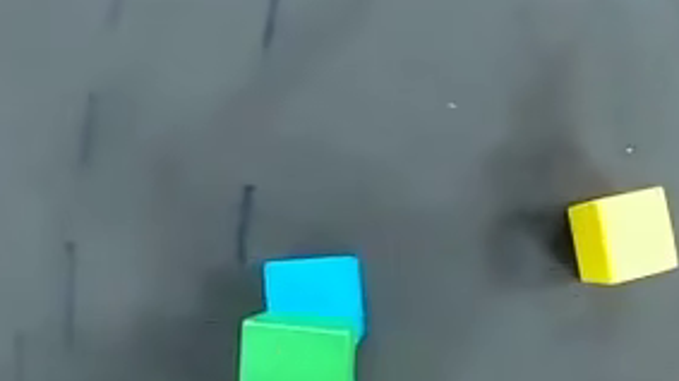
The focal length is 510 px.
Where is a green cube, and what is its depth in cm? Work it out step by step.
Location: (296, 358)
Edge pixels: (241, 365), (353, 377)
Apparent size = √((353 − 241)² + (377 − 365)²) = 113 px
True size ≈ 3.3 cm
Distance from the camera = focal length × true size / apparent size = 510 × 3.3 / 113 = 14.9 cm
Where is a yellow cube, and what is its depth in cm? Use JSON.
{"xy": [622, 233], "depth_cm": 16.3}
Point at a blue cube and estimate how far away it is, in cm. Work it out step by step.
Location: (317, 286)
Edge pixels: (267, 297), (361, 297)
Apparent size = 361 − 267 = 94 px
True size ≈ 3.2 cm
Distance from the camera = focal length × true size / apparent size = 510 × 3.2 / 94 = 17.4 cm
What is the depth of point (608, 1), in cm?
19.7
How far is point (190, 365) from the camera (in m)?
0.196
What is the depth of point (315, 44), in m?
0.199
